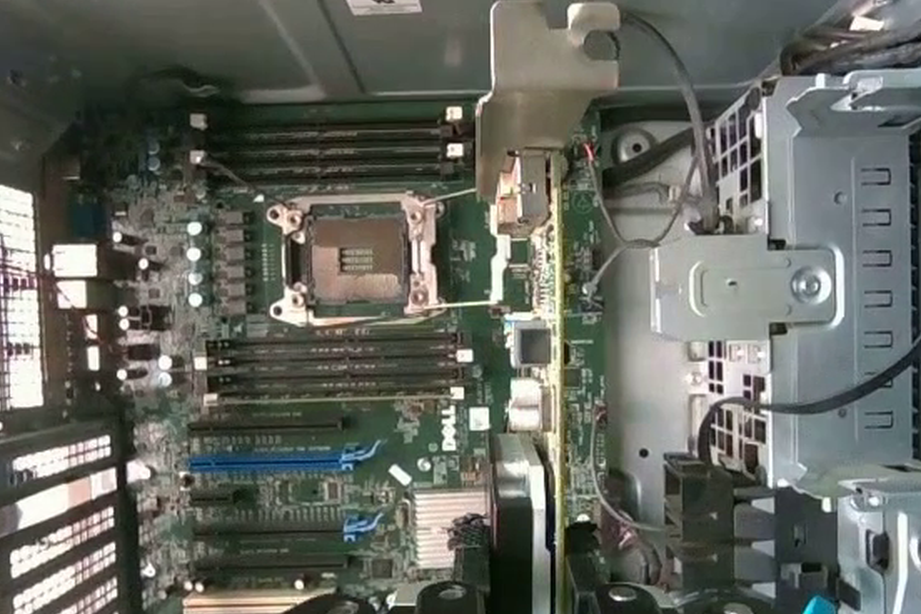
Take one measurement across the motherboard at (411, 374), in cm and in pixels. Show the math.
Real size ≈ 28.4 cm
Edge pixels: (120, 391), (603, 363)
Size in the image = √((603 - 120)² + (391 - 363)²) = 484 px
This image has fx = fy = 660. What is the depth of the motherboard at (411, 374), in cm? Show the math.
Distance = focal length × real size / size in the image = 660 × 28.4 / 484 = 38.7 cm
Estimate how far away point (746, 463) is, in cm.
34.0
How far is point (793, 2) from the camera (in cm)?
27.8
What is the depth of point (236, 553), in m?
0.387
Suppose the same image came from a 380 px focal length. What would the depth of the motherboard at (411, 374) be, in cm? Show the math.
Distance = focal length × real size / size in the image = 380 × 28.4 / 484 = 22.3 cm
